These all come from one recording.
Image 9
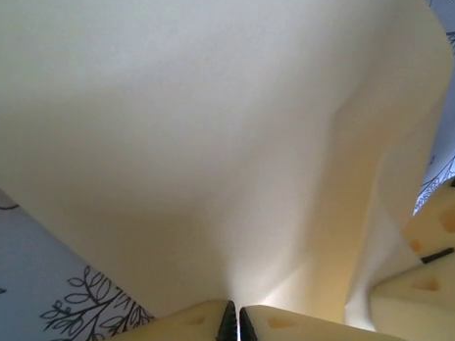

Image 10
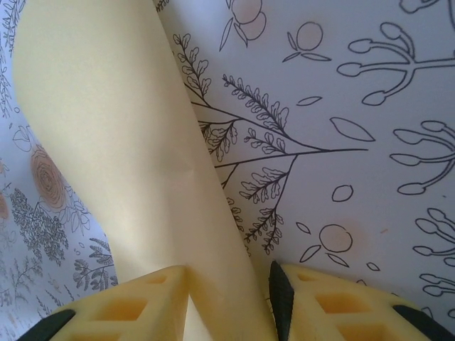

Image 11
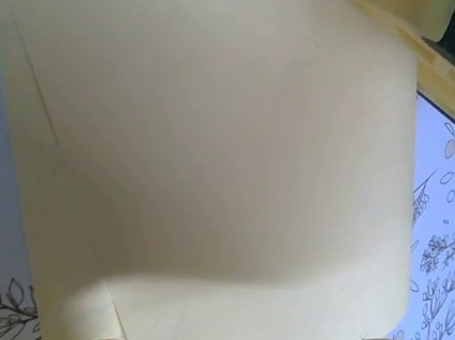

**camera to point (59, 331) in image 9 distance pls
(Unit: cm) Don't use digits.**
Seven centimetres

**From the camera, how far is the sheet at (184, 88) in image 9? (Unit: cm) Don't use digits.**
Seven centimetres

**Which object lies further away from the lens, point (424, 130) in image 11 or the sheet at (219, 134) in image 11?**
Point (424, 130) in image 11

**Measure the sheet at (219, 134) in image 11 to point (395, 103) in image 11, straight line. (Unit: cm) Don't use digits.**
Five centimetres

